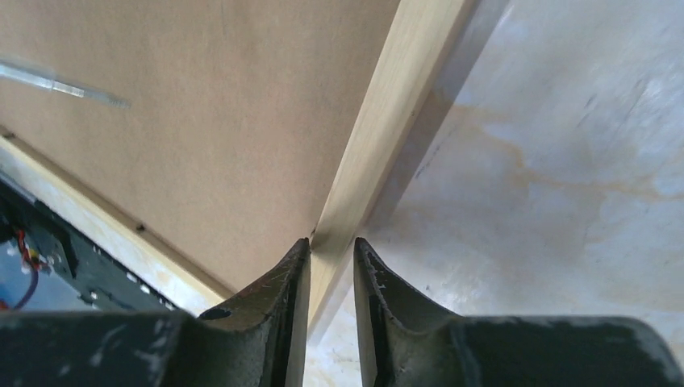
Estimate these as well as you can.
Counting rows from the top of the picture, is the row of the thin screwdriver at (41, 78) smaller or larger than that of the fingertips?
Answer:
smaller
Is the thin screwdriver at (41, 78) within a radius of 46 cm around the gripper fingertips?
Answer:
yep
